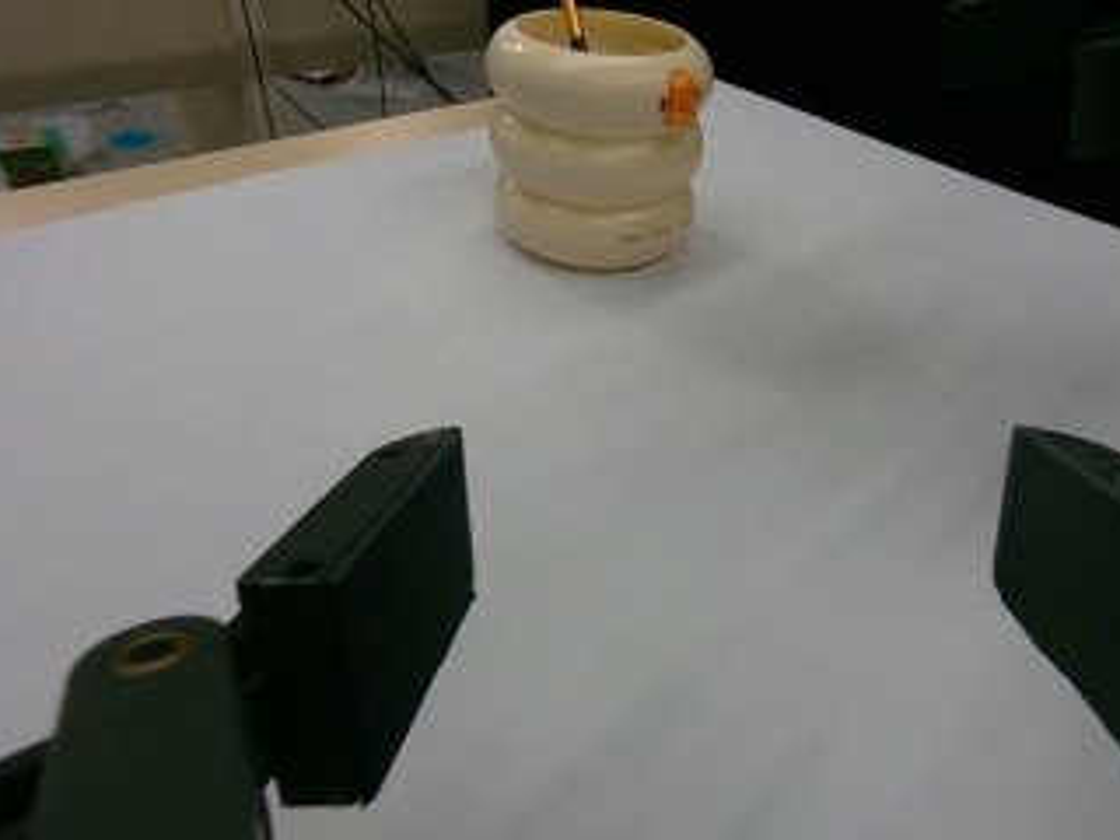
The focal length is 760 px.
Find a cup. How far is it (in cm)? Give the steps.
Location: (596, 131)
Edges: (491, 138), (701, 138)
Span in the image = 701 - 491 = 210 px
Real span ~ 9.6 cm
Distance from the camera = focal length * real span / span in the image = 760 * 9.6 / 210 = 34.7 cm
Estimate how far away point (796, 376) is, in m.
0.326
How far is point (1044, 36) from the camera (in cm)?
22.7
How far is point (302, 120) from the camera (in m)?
1.779
